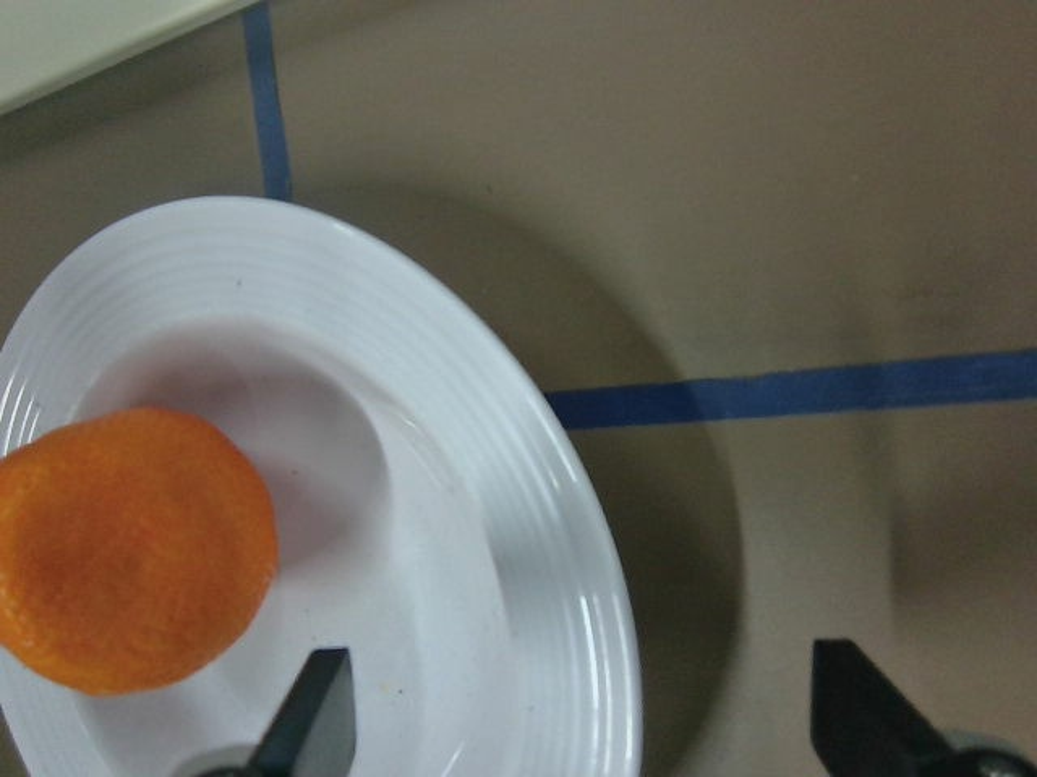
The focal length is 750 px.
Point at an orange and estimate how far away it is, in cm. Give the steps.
Position in the image: (138, 538)
Endpoints: (138, 408), (138, 690)
Size in pixels = 690 − 408 = 282 px
True size ≈ 6.8 cm
Distance from the camera = focal length × true size / size in pixels = 750 × 6.8 / 282 = 18.1 cm
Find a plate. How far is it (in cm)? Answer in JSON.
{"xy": [448, 551], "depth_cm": 19.8}
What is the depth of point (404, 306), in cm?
16.7
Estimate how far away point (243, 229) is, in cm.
18.4
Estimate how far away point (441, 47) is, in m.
0.192
